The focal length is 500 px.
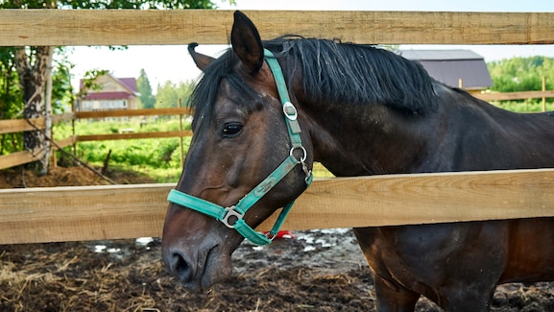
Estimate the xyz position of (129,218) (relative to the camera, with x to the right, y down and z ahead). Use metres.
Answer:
(-0.51, 0.22, 1.73)

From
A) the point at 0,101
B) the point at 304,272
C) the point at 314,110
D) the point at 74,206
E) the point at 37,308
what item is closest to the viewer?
the point at 74,206

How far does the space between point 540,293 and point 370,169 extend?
275 cm

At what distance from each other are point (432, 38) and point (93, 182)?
7.51 metres

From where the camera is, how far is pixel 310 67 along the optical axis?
1961 millimetres

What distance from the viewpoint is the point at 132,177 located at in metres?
10.4

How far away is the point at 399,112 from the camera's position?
2.23 m

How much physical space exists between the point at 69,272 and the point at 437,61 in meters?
32.1

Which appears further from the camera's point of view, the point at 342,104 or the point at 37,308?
the point at 37,308

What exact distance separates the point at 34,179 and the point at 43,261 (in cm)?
315

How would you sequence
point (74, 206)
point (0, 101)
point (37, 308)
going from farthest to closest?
point (0, 101) → point (37, 308) → point (74, 206)

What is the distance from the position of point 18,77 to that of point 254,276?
608 centimetres

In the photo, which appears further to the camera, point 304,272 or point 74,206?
point 304,272

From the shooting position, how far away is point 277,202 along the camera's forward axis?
1.78 m

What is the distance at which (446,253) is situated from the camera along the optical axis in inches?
85.5

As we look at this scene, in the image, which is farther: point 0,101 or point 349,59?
point 0,101

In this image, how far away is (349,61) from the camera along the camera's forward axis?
2069 mm

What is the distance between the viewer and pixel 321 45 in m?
2.03

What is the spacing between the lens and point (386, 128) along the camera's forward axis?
2.20 m

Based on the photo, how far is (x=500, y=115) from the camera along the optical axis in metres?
2.61

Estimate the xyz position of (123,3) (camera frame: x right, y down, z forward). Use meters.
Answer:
(-2.45, -2.43, 7.99)

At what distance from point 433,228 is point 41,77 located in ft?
25.4

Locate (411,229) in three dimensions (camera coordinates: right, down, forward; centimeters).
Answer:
(58, 32, 217)
